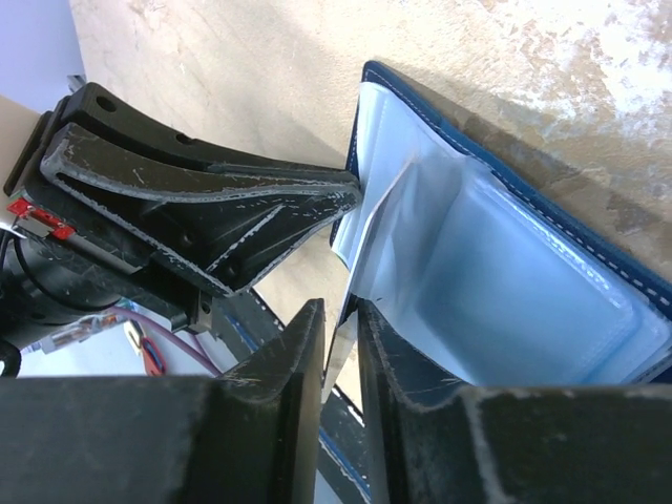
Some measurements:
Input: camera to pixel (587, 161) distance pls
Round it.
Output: Roughly 0.12 m
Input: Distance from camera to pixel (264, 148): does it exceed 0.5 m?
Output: Nope
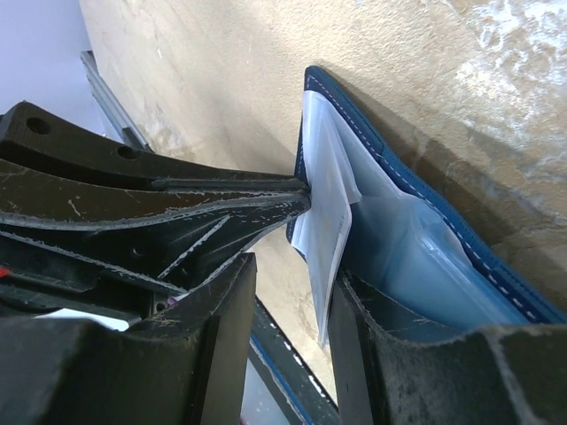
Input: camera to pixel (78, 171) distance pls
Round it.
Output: Roughly 0.13 m
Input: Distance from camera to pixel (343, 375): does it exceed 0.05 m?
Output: Yep
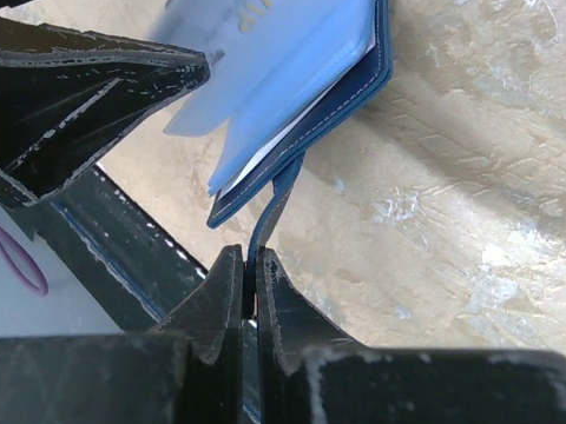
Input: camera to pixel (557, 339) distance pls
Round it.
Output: Roughly 0.19 m
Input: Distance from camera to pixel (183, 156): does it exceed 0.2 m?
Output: Yep
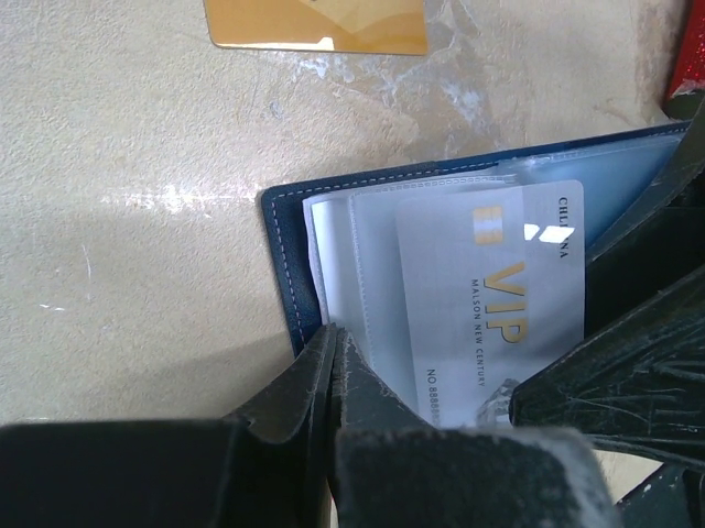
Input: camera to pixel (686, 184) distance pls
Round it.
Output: Roughly 0.12 m
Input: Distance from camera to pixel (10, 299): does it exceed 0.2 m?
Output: Nope
